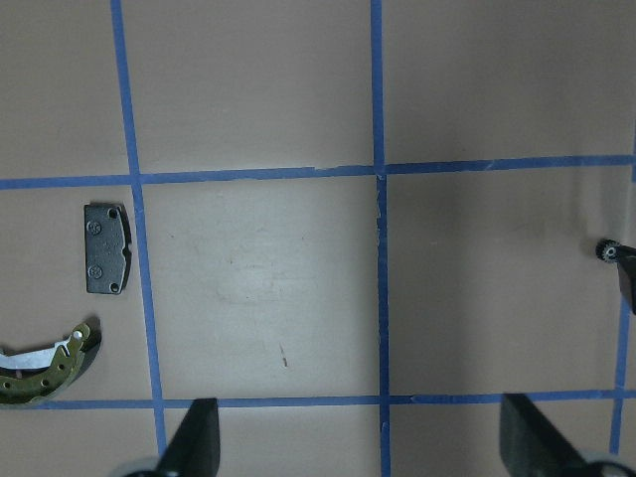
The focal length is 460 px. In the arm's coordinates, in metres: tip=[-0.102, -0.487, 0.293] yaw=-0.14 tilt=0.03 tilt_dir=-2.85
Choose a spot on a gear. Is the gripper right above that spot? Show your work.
Gear: at (606, 248)
Where the gripper would land: (344, 258)
Error right in the picture ~ 0.253 m
Error up in the picture ~ 0.007 m
Picture right, in the arm's axes = (cos(yaw), sin(yaw)) = (cos(-0.14), sin(-0.14)) = (0.990, -0.140)
Picture up, in the arm's axes = (-sin(yaw), cos(yaw)) = (0.140, 0.990)
Move = error right * picture right + error up * picture up = 0.253 * (0.990, -0.140) + 0.007 * (0.140, 0.990) = (0.251, -0.028) m
Target = tip + move = (-0.102, -0.487) + (0.251, -0.028) = (0.149, -0.515) m
Distance to move = sqrt(0.251**2 + (-0.028)**2) = 0.253 m
Lined up (within 0.02 m)? 0.253 >= 0.02, so no
